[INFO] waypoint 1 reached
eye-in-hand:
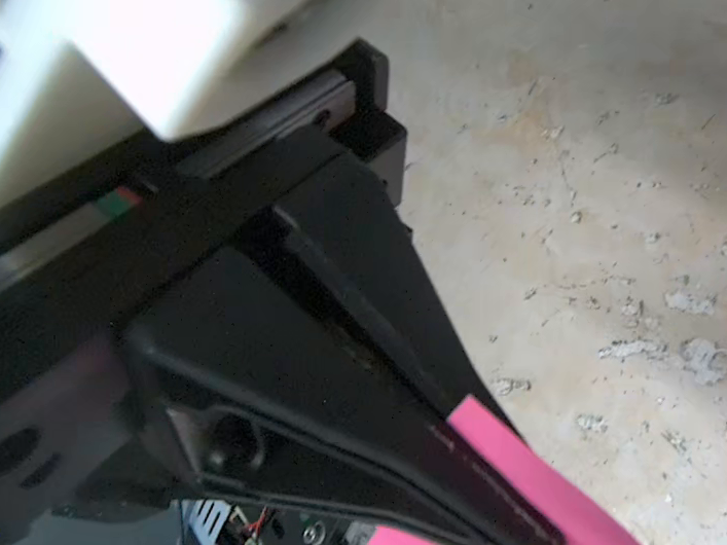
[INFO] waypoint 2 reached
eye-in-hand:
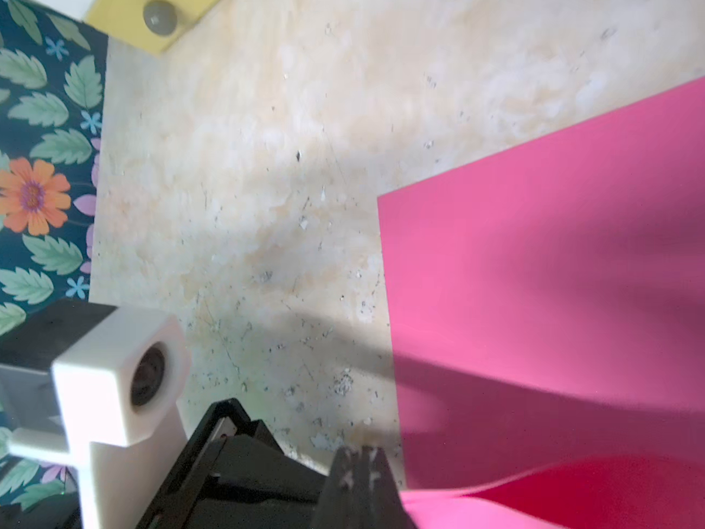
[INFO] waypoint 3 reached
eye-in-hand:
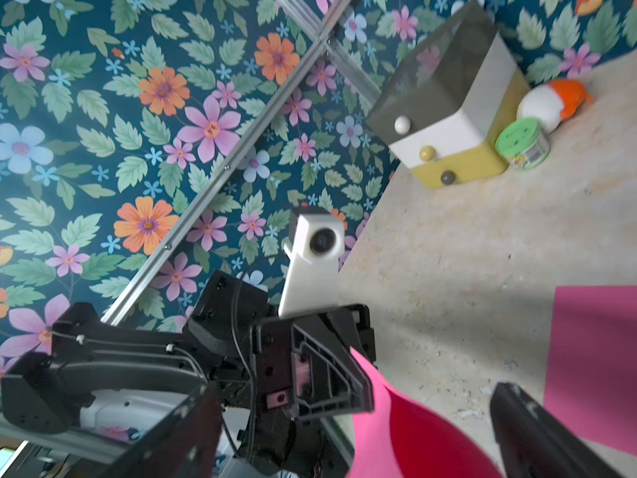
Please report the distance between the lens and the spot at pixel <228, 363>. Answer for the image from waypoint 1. It's roughly 12.4 centimetres from the lens.
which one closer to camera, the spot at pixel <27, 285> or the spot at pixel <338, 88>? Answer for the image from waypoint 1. The spot at pixel <27, 285>, I think.
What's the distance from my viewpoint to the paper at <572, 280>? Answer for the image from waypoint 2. The depth is 14.4 centimetres.
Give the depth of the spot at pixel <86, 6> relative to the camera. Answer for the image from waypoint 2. Somewhere near 32.9 centimetres.
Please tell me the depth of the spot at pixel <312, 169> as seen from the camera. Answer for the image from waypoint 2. That's 24.5 centimetres.
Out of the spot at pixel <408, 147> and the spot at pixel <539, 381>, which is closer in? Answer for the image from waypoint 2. The spot at pixel <539, 381>.
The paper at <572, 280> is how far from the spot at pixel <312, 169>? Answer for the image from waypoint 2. About 16.5 centimetres.
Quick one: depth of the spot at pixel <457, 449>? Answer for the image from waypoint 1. It's about 12.5 centimetres away.
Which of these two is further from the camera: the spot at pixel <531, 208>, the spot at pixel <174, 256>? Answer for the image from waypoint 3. The spot at pixel <174, 256>, it's more distant.
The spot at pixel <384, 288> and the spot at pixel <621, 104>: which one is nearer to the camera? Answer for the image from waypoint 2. The spot at pixel <621, 104>, I think.
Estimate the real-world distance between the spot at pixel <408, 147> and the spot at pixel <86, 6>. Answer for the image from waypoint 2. My estimate is 34.5 centimetres.
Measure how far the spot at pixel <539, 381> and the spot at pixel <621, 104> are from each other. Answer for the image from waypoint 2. Estimated: 10.4 centimetres.
